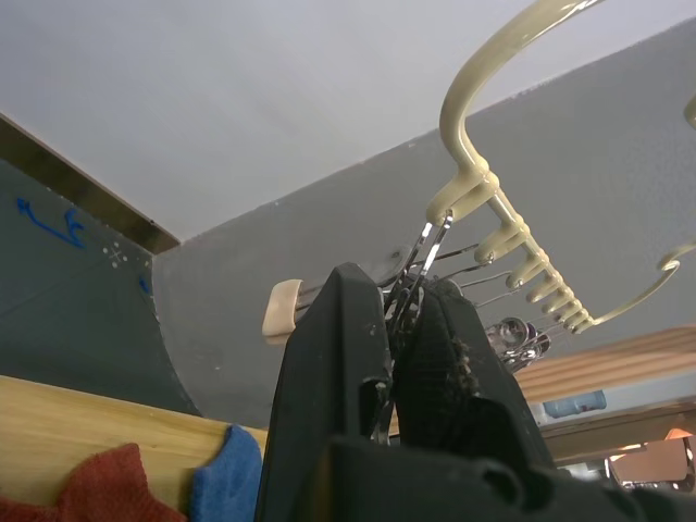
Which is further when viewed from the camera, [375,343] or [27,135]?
[27,135]

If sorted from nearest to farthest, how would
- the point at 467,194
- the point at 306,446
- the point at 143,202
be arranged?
1. the point at 306,446
2. the point at 467,194
3. the point at 143,202

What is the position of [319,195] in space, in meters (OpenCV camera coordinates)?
(-0.055, -0.128, 0.842)

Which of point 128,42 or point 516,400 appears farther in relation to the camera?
point 128,42

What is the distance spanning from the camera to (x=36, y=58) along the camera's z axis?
607mm

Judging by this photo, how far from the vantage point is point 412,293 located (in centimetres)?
8.9

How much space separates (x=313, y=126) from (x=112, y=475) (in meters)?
0.64

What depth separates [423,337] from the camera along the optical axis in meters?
0.08

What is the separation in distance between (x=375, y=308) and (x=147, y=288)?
95.8 cm

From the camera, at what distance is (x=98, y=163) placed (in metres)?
0.77

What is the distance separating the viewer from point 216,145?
2.529ft

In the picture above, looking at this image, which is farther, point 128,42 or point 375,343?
point 128,42

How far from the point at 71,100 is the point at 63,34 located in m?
0.11

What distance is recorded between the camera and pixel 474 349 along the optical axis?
0.07 metres

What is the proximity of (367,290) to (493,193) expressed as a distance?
0.04 meters

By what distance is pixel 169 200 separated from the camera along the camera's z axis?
2.846 feet

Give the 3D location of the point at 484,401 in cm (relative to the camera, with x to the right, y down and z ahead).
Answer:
(2.0, 2.1, 6.2)

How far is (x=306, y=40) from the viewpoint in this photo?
0.63 m

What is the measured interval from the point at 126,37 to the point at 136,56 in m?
0.03

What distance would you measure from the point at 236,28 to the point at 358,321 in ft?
2.15

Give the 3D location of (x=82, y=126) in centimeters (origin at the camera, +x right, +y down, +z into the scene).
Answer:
(-44.4, -22.4, 70.8)

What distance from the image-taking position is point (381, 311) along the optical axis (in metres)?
0.07

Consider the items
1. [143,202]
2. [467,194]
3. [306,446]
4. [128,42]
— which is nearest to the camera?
[306,446]
